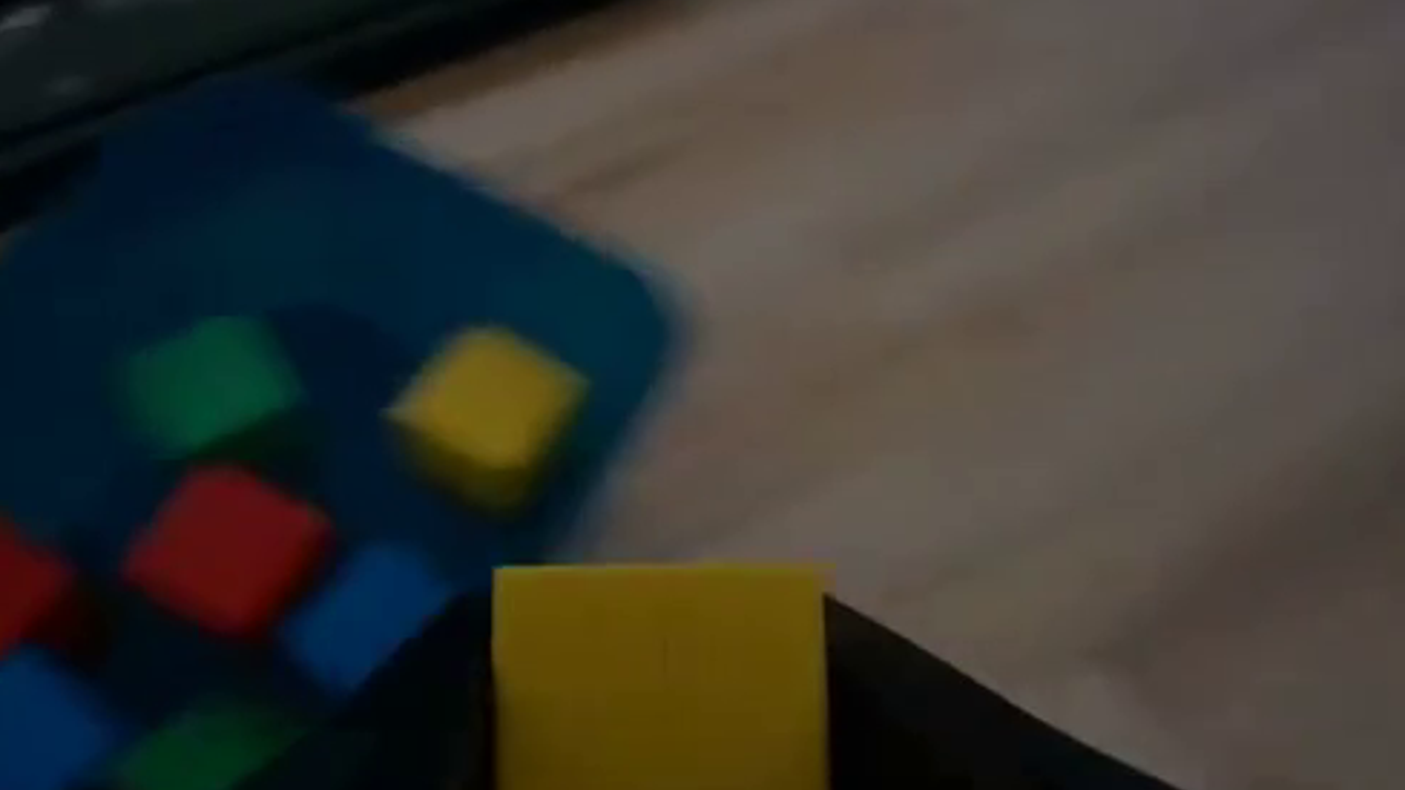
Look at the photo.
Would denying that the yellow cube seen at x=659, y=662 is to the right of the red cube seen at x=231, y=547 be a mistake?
yes

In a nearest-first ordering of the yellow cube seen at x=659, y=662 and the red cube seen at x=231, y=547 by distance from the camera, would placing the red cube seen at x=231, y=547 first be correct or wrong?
wrong

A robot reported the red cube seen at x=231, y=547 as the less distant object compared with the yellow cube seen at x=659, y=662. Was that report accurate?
no

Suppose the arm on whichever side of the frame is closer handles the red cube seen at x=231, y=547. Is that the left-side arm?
yes

